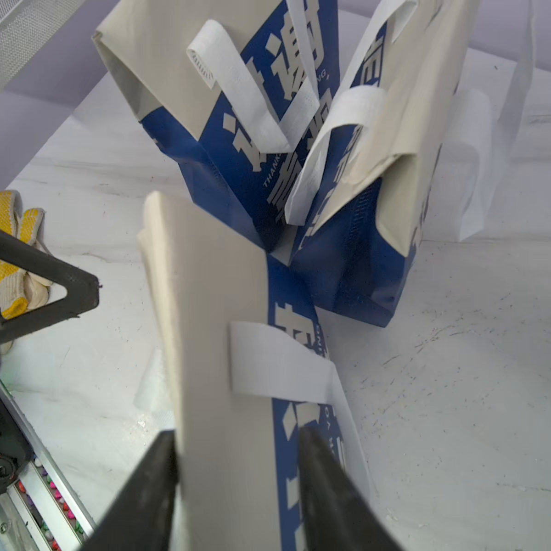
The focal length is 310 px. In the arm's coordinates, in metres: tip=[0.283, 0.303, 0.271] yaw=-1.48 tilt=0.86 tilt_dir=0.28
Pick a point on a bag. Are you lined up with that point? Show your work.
Bag: at (207, 64)
Spot straight below the gripper: (286, 415)
Error right in the image: about -0.028 m
Error up in the image: about 0.205 m
Image right, in the arm's axes = (cos(yaw), sin(yaw)) = (cos(-1.48), sin(-1.48)) = (0.091, -0.996)
Image up, in the arm's axes = (-sin(yaw), cos(yaw)) = (0.996, 0.091)
Move = error right * image right + error up * image up = -0.028 * (0.091, -0.996) + 0.205 * (0.996, 0.091) = (0.202, 0.047) m
New position = tip + move = (0.283, 0.303) + (0.202, 0.047) = (0.485, 0.350) m
Distance to move = sqrt(0.202^2 + 0.047^2) = 0.207 m
Lined up (within 0.02 m)? 0.207 >= 0.02, so no
